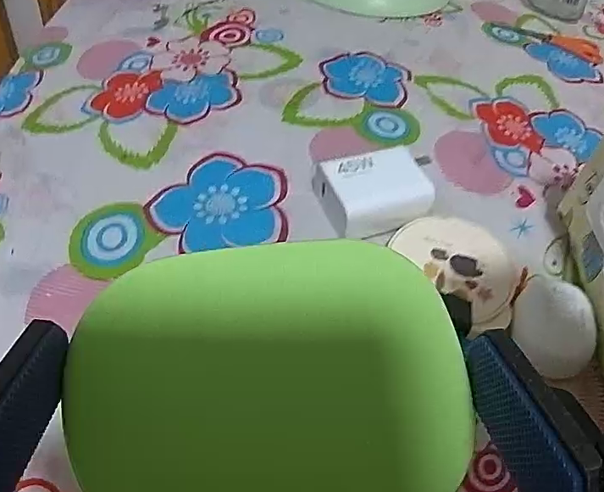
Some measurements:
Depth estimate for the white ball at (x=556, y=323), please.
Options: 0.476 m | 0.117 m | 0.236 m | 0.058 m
0.236 m
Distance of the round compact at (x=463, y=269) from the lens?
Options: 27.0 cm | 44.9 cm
27.0 cm
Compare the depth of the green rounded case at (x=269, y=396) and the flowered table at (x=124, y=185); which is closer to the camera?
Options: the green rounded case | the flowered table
the green rounded case
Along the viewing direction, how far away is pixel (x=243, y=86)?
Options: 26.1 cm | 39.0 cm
39.0 cm
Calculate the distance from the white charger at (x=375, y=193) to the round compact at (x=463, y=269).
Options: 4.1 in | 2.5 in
2.5 in
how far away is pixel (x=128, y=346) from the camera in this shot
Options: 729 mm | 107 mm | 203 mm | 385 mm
107 mm
